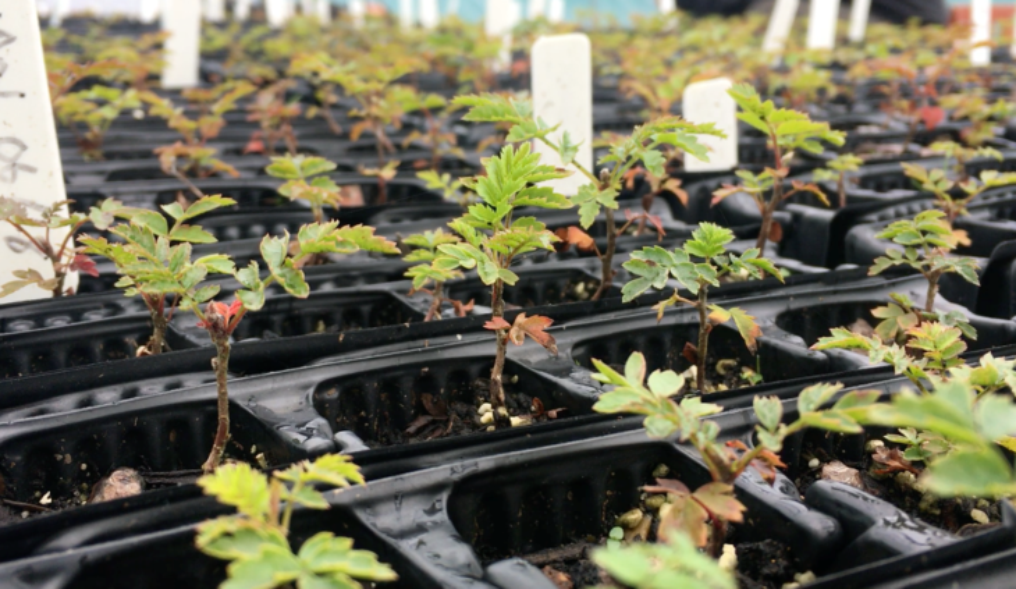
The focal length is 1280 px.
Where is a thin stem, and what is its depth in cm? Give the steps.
Pixel: (220, 403)
Endpoints: (213, 471), (224, 336)
Apparent size = √((224 − 213)² + (471 − 336)²) = 135 px
Physical size ≈ 2.4 cm
Distance from the camera = focal length × physical size / apparent size = 1280 × 2.4 / 135 = 22.8 cm
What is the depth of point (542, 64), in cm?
36.8
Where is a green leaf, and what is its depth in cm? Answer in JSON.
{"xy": [238, 488], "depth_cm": 17.7}
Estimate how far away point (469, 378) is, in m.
0.277
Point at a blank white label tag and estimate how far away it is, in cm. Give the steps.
Pixel: (565, 99)
Endpoints: (560, 35), (572, 194)
Apparent size = √((572 − 560)² + (194 − 35)²) = 159 px
Physical size ≈ 4.5 cm
Distance from the camera = focal length × physical size / apparent size = 1280 × 4.5 / 159 = 36.2 cm
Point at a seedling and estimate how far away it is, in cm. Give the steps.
Pixel: (707, 433)
Endpoints: (593, 408), (860, 430)
Apparent size = √((860 − 593)² + (430 − 408)²) = 268 px
Physical size ≈ 4.0 cm
Distance from the camera = focal length × physical size / apparent size = 1280 × 4.0 / 268 = 19.1 cm
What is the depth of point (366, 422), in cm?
26.7
